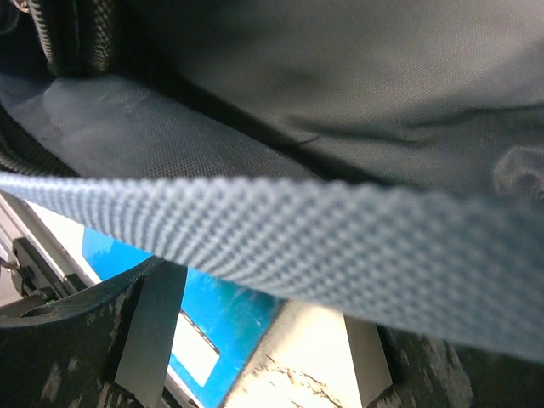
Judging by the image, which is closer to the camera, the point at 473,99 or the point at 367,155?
the point at 473,99

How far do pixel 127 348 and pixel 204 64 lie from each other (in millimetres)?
125

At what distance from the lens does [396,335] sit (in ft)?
0.252

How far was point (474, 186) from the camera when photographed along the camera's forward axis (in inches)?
4.61

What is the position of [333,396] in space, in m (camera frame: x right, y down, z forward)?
(0.031, 0.099, 0.172)

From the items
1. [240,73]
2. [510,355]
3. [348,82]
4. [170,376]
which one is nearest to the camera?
[510,355]

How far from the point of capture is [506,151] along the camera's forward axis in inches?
4.37

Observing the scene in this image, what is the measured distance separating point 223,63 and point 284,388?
177 millimetres

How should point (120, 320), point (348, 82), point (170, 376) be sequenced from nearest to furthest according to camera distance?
point (120, 320)
point (348, 82)
point (170, 376)

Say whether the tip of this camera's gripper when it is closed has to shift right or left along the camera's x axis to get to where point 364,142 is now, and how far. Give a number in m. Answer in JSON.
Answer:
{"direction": "right", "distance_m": 0.042}

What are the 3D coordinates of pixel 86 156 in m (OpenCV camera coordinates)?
(-0.068, -0.018, 0.120)

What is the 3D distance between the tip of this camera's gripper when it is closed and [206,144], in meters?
0.054

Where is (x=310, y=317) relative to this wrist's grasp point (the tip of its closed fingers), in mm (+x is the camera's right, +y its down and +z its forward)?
(25, 37, 21)

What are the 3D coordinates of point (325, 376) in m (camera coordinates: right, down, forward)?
(0.027, 0.089, 0.173)

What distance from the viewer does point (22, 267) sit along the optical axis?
357 millimetres

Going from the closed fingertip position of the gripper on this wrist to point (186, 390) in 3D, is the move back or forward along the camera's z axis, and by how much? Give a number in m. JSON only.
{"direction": "forward", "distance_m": 0.099}

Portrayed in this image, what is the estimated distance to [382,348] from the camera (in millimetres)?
85

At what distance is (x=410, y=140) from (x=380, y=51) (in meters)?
0.034

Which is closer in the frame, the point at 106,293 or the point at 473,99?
the point at 106,293

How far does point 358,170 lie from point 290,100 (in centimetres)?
4.2

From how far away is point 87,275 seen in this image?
1.021 feet

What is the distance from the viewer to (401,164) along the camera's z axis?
0.127 metres

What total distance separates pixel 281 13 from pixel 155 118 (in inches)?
2.53

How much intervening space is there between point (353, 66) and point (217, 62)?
6.4 cm

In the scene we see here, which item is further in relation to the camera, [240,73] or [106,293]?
[240,73]

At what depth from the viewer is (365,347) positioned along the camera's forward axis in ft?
0.328

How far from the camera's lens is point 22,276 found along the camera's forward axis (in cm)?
35.3
